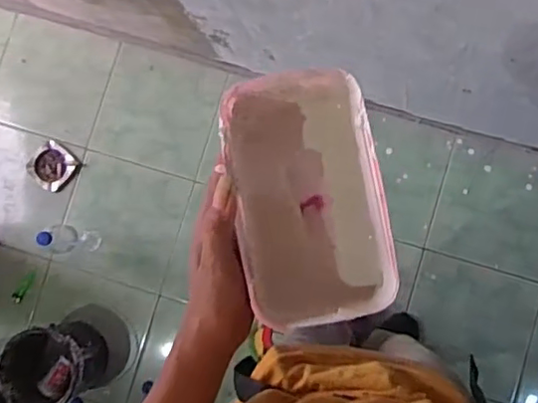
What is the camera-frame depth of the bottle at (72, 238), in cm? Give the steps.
Edges: (34, 239), (102, 239)
Actual size across the line of sight ~ 15.7 cm
Size in pixels = 102 - 34 = 68 px
Focal length ~ 600 px
Distance = focal length * actual size / size in pixels = 600 * 15.7 / 68 = 138.5 cm
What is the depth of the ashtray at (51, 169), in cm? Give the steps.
Edges: (69, 149), (36, 182)
Actual size across the line of sight ~ 11.8 cm
Size in pixels = sqrt((69 - 36)**2 + (182 - 149)**2) = 47 px
Distance = focal length * actual size / size in pixels = 600 * 11.8 / 47 = 150.6 cm
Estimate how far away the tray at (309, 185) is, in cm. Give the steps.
Edges: (284, 72), (331, 324)
Actual size across the line of sight ~ 20.2 cm
Size in pixels = sqrt((331 - 284)**2 + (324 - 72)**2) = 256 px
Distance = focal length * actual size / size in pixels = 600 * 20.2 / 256 = 47.3 cm
